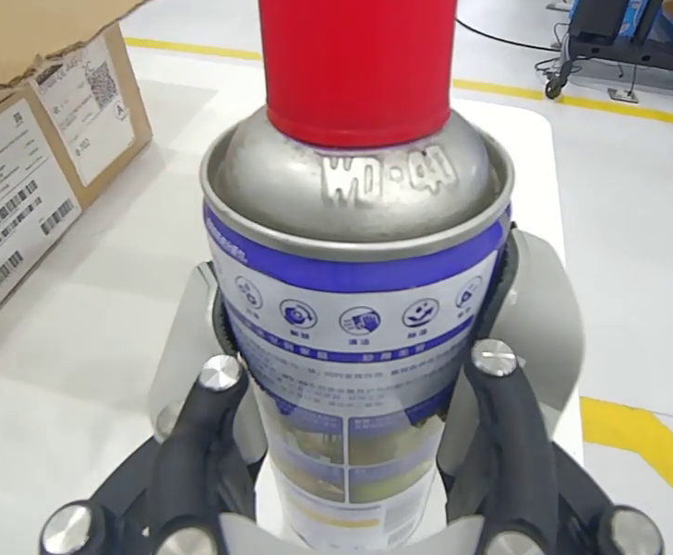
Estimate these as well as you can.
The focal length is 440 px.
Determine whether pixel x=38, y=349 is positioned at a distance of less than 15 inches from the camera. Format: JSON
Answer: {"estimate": true}
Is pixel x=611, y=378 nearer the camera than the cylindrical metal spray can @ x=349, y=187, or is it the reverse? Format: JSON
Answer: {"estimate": "cylindrical metal spray can @ x=349, y=187"}
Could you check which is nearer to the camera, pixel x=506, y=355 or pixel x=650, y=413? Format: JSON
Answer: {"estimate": "pixel x=506, y=355"}
